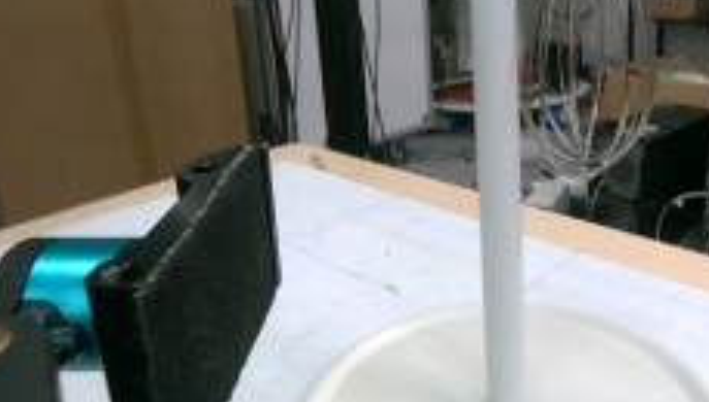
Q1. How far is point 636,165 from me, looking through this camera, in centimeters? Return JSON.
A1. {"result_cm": 165.3}

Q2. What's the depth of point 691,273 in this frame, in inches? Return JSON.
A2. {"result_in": 18.8}

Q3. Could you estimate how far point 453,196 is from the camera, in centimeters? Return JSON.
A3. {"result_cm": 65.5}

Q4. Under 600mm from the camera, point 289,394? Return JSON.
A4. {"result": true}

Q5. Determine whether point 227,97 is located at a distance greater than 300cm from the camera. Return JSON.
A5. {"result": false}

